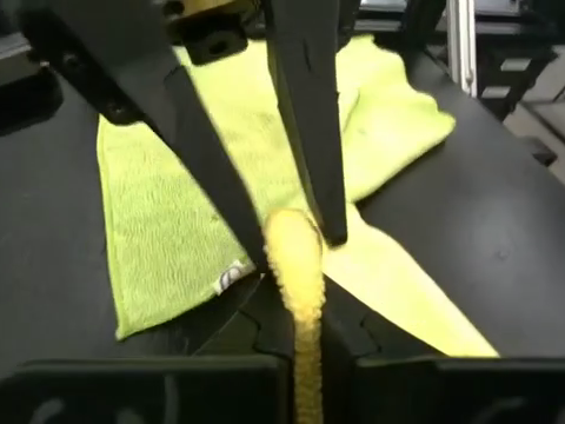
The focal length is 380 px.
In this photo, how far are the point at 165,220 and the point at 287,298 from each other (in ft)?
0.56

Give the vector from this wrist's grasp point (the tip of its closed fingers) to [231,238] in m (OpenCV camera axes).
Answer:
(-0.035, -0.004, 0.124)

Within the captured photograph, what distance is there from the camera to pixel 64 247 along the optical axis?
0.709 ft

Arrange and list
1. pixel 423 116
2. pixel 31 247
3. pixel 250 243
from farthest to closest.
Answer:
pixel 423 116 > pixel 31 247 > pixel 250 243

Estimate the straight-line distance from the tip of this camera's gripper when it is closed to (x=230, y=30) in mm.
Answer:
86

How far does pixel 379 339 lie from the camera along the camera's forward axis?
0.211 ft

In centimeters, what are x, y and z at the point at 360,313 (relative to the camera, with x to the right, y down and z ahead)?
(1.5, 2.0, 7.4)

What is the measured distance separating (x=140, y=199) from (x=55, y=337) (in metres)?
0.10

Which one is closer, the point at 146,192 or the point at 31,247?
the point at 31,247

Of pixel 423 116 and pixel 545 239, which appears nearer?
pixel 545 239

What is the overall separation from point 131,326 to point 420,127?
277 mm

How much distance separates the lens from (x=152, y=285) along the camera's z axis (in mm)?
206

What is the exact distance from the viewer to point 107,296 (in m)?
0.20

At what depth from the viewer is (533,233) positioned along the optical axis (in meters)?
0.29

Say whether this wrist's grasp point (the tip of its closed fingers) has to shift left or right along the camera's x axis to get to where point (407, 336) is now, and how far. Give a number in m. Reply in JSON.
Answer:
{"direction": "right", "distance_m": 0.018}

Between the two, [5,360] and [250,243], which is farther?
[5,360]

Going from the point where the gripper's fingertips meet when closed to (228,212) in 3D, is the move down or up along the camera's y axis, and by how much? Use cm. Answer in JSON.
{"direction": "up", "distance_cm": 2.0}

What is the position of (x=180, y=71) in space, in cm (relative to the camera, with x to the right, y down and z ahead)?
(-2.5, -3.5, 9.2)

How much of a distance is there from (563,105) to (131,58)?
115.45 inches

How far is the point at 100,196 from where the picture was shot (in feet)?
0.81

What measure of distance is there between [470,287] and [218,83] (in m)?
0.26

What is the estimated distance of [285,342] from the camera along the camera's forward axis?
2.49 inches

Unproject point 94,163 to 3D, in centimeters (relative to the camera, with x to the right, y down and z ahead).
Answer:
(-13.4, -3.5, 26.3)

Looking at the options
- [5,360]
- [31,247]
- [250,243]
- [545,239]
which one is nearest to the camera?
[250,243]

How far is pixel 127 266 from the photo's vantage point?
0.692 feet

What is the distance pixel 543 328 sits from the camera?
24.0 centimetres

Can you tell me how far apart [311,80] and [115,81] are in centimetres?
4.8
